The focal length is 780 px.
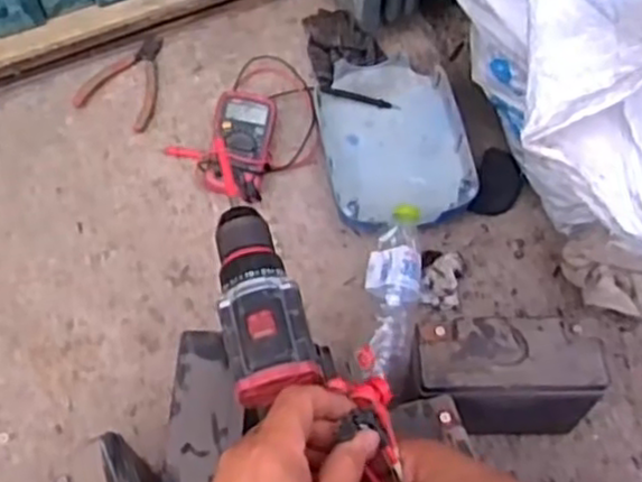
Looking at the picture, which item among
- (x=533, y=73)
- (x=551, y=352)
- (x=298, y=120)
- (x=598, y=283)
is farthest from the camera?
(x=298, y=120)

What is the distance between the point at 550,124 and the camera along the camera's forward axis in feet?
1.993

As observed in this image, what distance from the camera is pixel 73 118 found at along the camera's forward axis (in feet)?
3.492

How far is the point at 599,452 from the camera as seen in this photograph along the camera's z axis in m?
0.873

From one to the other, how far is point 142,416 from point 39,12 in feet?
2.001

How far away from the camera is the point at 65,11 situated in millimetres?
1138

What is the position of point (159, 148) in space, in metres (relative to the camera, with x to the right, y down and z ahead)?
(-0.217, -0.124, 1.042)

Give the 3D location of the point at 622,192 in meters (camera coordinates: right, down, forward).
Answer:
(0.239, -0.039, 0.618)

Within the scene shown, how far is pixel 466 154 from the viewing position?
994mm

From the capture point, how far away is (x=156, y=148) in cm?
104.2

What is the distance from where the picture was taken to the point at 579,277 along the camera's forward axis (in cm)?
94.7

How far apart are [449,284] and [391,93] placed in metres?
0.285

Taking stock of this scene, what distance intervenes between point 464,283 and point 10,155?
624mm

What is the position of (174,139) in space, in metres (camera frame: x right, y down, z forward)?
(-0.199, -0.137, 1.049)

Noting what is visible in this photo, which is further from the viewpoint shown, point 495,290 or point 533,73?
point 495,290

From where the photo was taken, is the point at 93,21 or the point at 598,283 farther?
the point at 93,21

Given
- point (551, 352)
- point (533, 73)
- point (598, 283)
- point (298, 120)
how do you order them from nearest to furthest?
point (533, 73) → point (551, 352) → point (598, 283) → point (298, 120)

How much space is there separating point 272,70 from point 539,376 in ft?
1.895

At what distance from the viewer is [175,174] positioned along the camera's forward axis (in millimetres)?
1028

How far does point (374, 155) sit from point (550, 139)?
42.9cm

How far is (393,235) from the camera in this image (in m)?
0.925

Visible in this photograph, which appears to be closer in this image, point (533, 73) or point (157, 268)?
point (533, 73)

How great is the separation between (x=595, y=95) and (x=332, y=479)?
1.216ft
